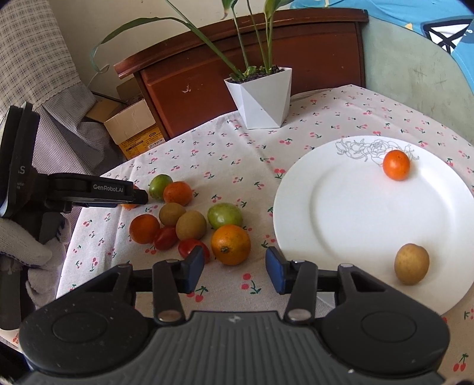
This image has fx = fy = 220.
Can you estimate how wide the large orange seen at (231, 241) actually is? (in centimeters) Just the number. 3
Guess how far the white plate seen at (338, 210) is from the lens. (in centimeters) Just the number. 17
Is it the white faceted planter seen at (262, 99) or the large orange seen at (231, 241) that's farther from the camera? white faceted planter
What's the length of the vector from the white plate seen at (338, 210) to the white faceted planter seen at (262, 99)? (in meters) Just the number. 0.19
